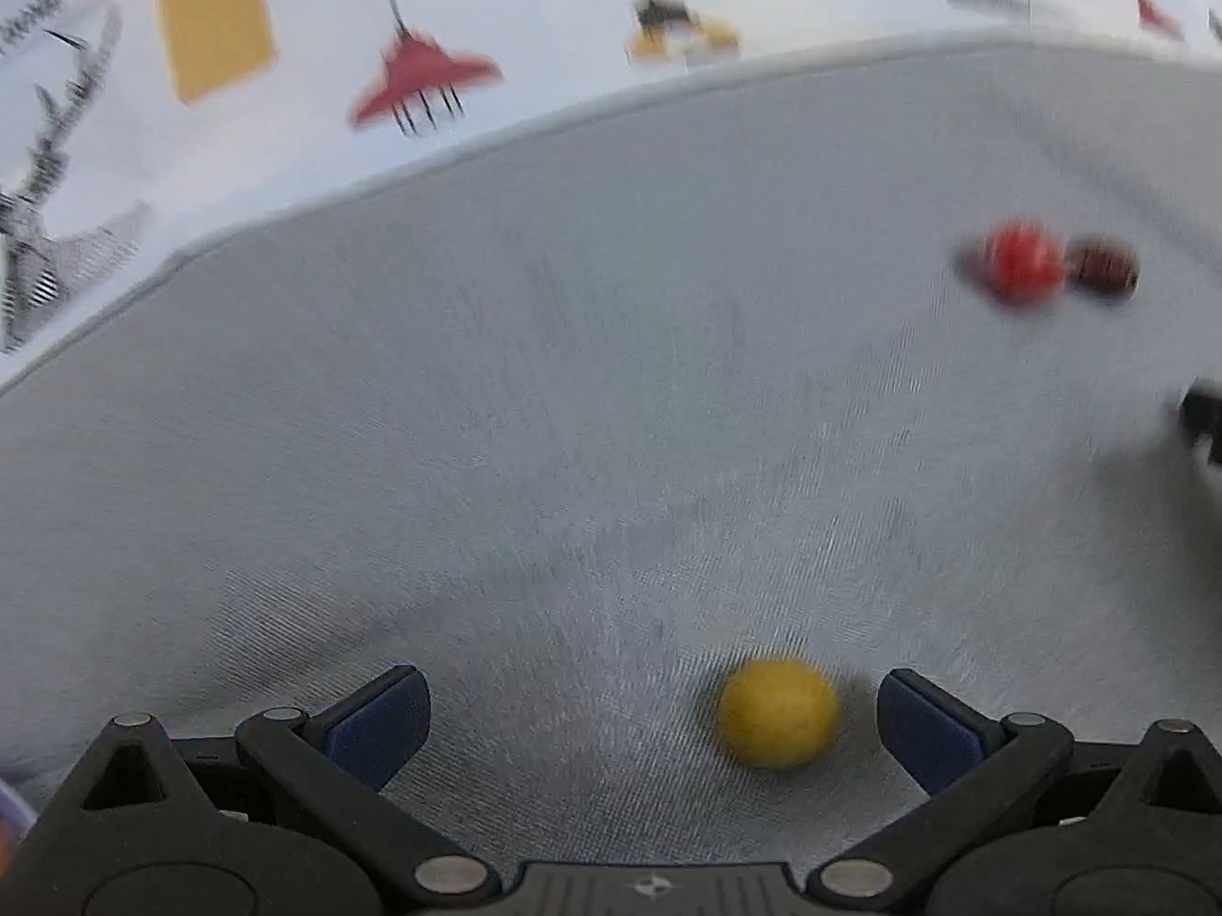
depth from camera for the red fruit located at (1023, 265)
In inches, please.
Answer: 7.9 inches
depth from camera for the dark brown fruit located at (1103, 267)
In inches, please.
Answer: 8.1 inches
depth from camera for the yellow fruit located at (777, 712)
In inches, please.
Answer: 5.3 inches
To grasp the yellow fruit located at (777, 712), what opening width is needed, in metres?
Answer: 0.028 metres
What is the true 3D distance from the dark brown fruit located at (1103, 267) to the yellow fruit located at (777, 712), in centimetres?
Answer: 20.3 centimetres
